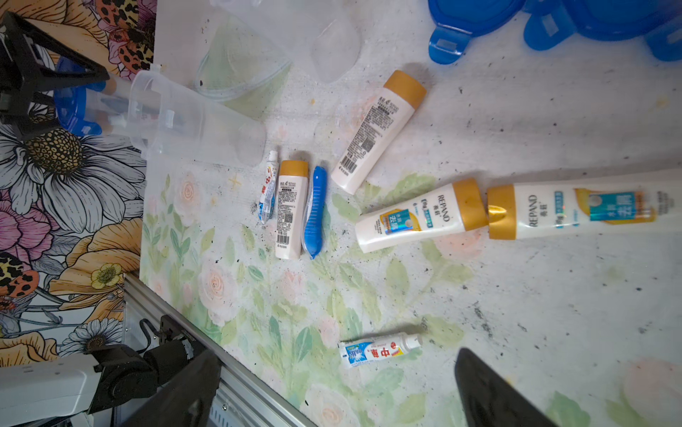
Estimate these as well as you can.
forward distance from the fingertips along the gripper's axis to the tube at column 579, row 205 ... 3.7 in
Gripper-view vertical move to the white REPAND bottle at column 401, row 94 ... up
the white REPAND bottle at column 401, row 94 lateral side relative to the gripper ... right
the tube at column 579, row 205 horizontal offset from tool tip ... 6.7 in to the right
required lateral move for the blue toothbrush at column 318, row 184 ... left
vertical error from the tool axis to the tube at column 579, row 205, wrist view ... 0.9 in up
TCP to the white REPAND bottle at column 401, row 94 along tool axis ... 7.7 in
